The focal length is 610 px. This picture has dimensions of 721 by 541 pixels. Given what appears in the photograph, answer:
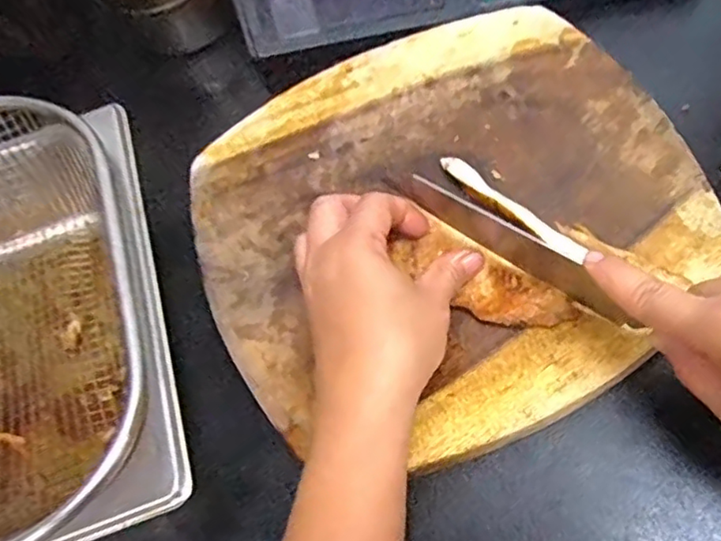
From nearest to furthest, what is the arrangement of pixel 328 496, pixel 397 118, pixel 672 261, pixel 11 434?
pixel 328 496 → pixel 672 261 → pixel 11 434 → pixel 397 118

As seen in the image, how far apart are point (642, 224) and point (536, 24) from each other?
0.173m

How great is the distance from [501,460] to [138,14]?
413mm

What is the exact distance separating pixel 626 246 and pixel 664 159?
0.065 meters

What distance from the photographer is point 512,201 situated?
363 millimetres

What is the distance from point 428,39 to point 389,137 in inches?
3.28

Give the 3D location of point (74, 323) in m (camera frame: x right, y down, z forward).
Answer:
(-0.161, 0.033, 0.392)

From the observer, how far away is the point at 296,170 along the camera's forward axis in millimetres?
425

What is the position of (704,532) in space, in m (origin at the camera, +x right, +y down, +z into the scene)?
(0.173, 0.132, 0.271)

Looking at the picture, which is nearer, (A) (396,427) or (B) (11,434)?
(A) (396,427)

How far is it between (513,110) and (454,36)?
0.255 ft

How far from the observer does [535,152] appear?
1.264 ft

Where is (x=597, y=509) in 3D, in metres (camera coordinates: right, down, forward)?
(0.124, 0.125, 0.293)

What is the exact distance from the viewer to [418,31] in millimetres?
457

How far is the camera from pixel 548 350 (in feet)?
1.048

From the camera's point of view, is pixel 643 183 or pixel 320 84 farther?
pixel 320 84

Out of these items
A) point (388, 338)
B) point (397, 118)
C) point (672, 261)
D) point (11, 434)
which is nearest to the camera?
point (388, 338)

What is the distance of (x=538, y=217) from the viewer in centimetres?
35.7

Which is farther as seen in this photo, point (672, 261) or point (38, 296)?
point (38, 296)

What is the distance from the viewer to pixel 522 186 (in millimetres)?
375

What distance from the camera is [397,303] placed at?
0.986 feet

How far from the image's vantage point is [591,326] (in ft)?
1.046

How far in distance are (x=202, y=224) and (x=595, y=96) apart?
10.46 inches
